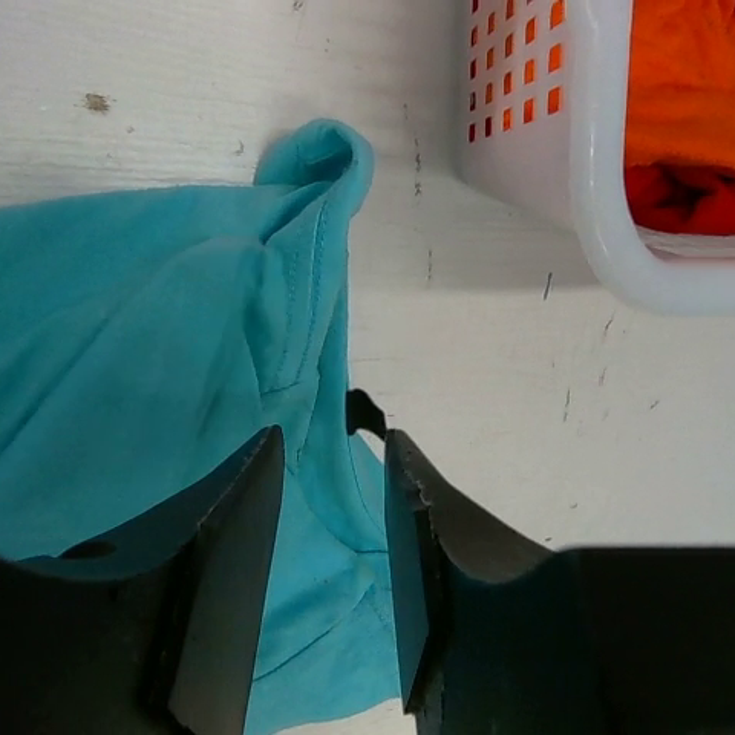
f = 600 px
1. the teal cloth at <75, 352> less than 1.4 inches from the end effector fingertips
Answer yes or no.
No
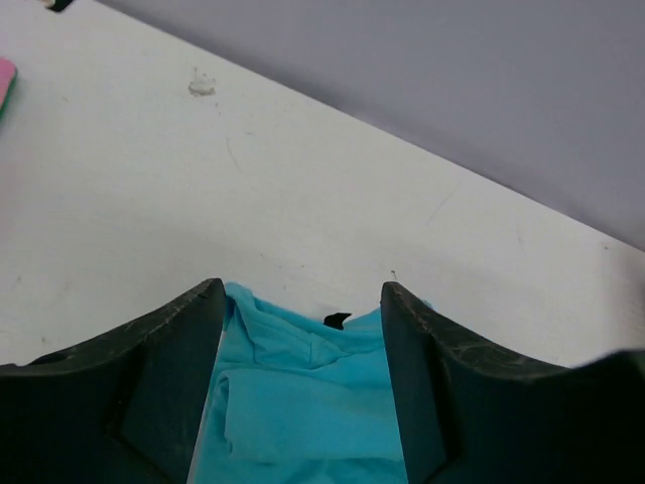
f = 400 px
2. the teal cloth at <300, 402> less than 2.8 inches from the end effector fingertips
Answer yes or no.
No
